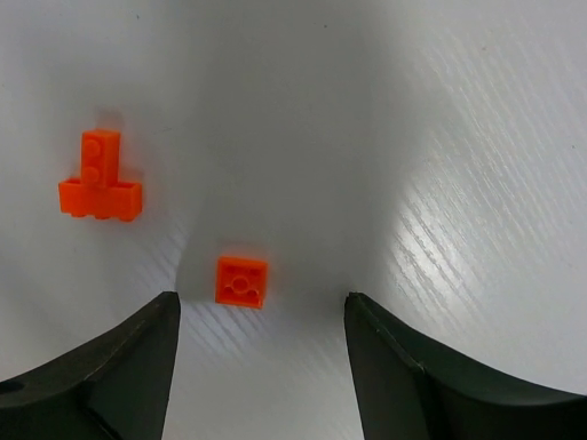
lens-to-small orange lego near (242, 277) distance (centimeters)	14.7
